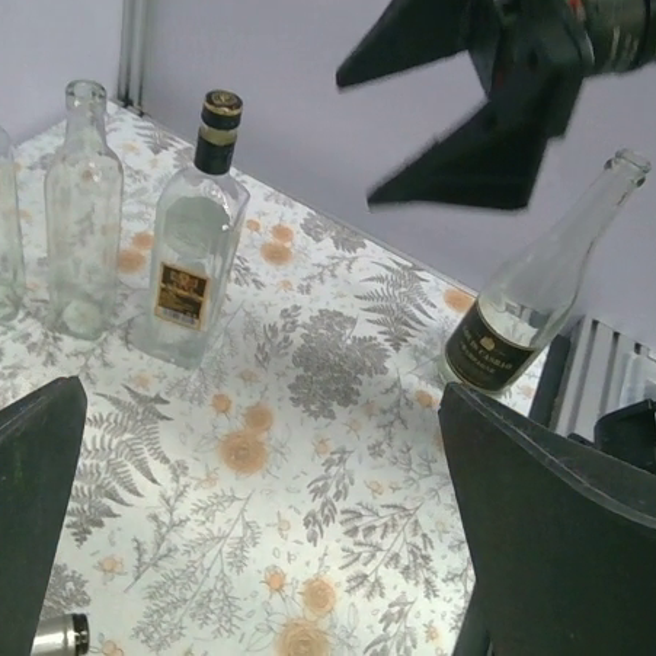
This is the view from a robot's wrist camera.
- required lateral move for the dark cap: Left.
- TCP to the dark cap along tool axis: 31.7 cm.
